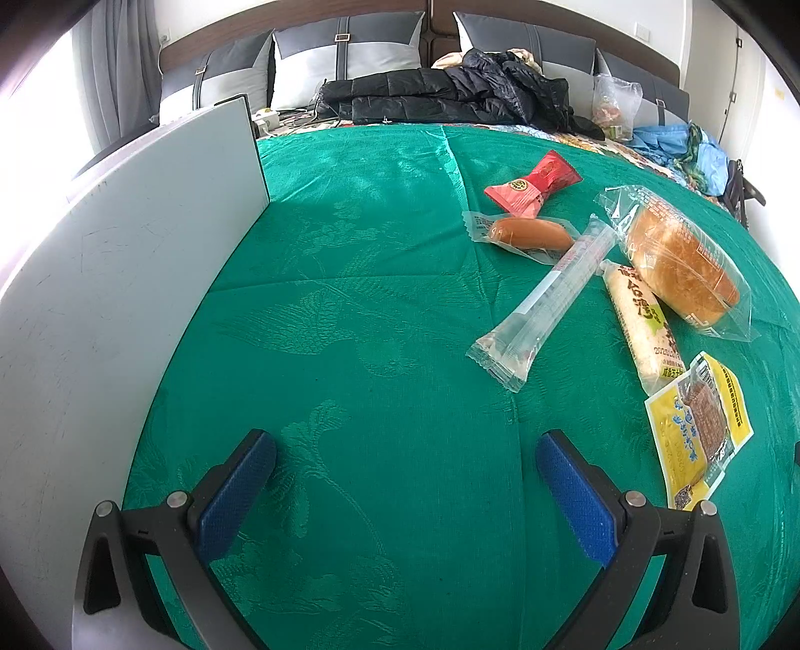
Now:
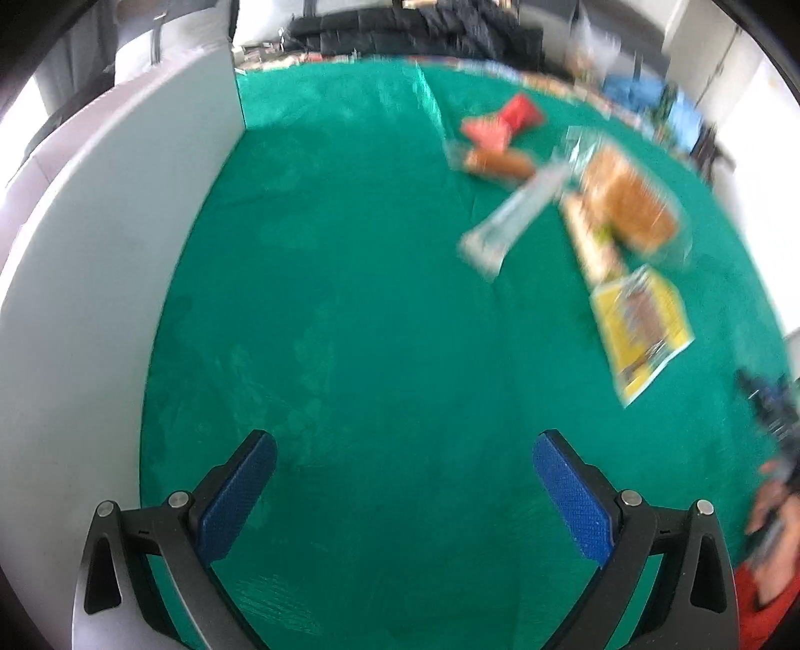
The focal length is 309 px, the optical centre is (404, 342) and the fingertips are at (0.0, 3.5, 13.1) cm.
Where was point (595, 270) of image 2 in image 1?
[648, 366]
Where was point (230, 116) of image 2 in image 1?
[248, 182]
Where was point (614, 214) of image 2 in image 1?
[667, 286]
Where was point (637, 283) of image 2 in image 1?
[696, 377]
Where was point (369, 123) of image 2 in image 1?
[384, 192]
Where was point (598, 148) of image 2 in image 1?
[642, 205]
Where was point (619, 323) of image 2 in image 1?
[678, 435]
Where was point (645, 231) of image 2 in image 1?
[702, 304]
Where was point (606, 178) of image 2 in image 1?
[655, 242]
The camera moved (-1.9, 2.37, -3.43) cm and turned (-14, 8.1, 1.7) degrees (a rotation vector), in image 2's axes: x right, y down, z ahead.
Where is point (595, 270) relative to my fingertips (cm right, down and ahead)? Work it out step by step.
Match in image 1: (648, 366)
Lens distortion: too large to triangulate
Depth by eye ≈ 16.0 cm
Right of the camera ≈ 11.8 cm
Down from the camera ≈ -4.4 cm
Offset = (right, down, depth) - fingertips = (11.8, -4.4, 16.0) - (0.0, 3.5, 13.1) = (11.8, -7.9, 2.9) cm
Between the fingers? no
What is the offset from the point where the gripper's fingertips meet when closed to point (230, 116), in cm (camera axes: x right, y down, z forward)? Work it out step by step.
Match in image 1: (248, 182)
Lens distortion: too large to triangulate
Depth by eye ≈ 17.0 cm
Right of the camera ≈ -14.3 cm
Down from the camera ≈ -18.6 cm
Offset = (right, down, depth) - fingertips = (-14.3, -18.6, 17.0) - (0.0, 3.5, 13.1) = (-14.3, -22.1, 3.9) cm
Between the fingers? no
